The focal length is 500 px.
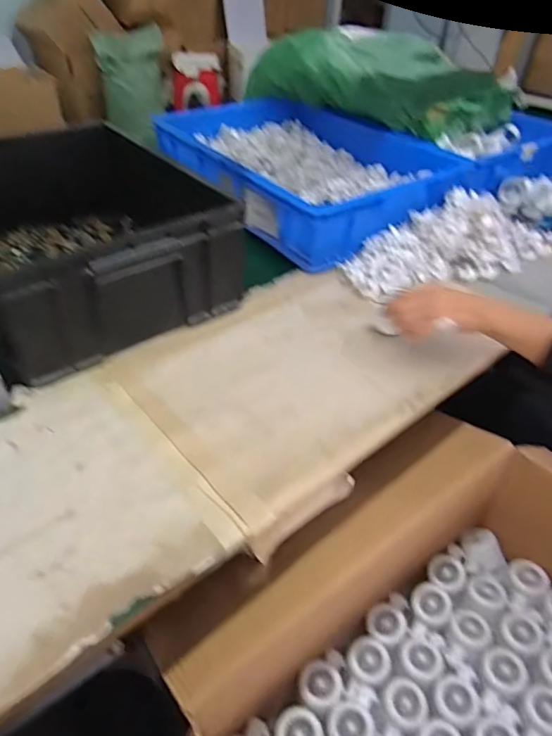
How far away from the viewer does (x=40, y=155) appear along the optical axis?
0.895 metres

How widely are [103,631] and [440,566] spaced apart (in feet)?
1.831

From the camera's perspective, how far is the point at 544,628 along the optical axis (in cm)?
73.0

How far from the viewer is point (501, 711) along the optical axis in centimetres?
65.9

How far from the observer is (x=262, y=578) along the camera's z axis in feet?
1.890

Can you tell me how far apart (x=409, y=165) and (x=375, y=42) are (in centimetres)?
36.7

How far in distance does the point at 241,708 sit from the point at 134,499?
0.289 meters

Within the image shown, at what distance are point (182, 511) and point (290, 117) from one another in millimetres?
1115

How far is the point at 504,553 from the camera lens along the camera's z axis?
83.1 centimetres

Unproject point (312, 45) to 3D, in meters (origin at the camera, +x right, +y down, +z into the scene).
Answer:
(0.088, -0.769, 1.198)

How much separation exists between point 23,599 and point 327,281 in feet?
2.081

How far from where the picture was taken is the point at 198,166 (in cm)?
106.2

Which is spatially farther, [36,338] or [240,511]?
[36,338]

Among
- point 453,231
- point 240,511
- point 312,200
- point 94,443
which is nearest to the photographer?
point 240,511

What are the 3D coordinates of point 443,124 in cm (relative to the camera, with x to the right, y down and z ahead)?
(37.5, -54.3, 112.3)

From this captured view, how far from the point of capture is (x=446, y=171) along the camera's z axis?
3.316 feet

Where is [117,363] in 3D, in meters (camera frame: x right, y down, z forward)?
(-0.213, -0.006, 0.674)

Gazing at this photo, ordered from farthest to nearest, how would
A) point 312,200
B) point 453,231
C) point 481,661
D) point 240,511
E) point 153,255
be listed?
point 312,200 > point 453,231 > point 481,661 > point 153,255 > point 240,511

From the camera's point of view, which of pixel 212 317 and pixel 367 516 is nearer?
pixel 367 516

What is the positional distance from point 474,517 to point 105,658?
621mm

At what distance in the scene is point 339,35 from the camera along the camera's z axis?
1210mm

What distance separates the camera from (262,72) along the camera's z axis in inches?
51.90

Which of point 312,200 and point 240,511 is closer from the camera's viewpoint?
point 240,511
